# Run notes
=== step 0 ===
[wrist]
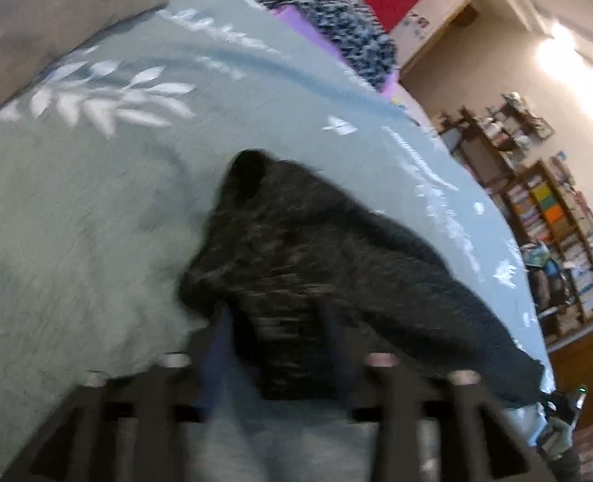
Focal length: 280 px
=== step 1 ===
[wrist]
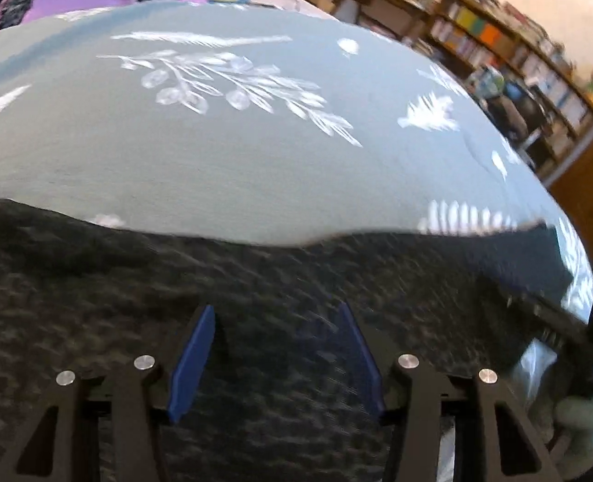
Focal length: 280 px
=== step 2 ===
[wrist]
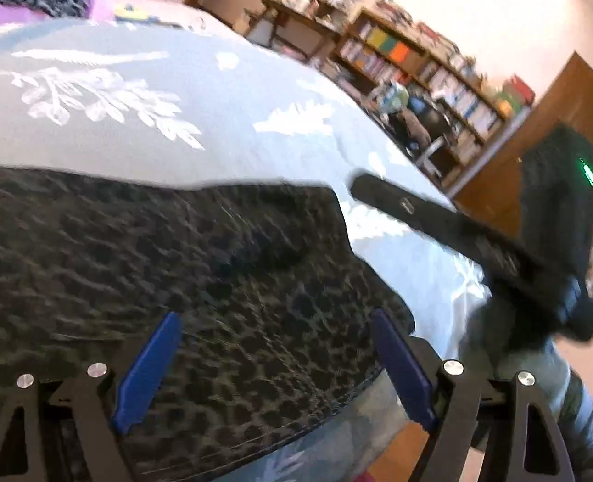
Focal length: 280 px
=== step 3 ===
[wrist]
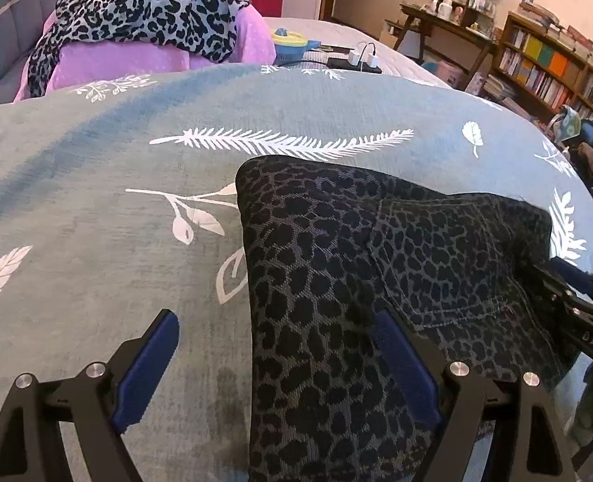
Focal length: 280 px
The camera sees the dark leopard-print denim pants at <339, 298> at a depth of 4.9 in.
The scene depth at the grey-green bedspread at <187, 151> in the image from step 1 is 8.5 in.
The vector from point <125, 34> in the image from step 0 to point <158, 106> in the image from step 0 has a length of 5.8 in.
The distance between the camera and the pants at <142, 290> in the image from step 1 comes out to 5.4 in.
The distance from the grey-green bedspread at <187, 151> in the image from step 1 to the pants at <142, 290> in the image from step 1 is 5.1 in.
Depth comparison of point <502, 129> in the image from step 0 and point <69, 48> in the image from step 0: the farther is point <502, 129> in the image from step 0.
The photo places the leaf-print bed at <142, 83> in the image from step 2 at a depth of 13.0 in.
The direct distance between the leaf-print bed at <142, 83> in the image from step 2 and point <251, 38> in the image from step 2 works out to 128.4 in.
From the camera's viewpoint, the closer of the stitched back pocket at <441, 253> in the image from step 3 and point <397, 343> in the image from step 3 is point <397, 343> in the image from step 3.
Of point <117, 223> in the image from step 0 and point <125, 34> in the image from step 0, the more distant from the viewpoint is point <125, 34> in the image from step 0.
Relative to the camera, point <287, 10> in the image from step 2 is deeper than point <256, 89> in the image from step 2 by 69.9 in.
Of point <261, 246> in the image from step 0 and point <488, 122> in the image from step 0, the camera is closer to point <261, 246> in the image from step 0.
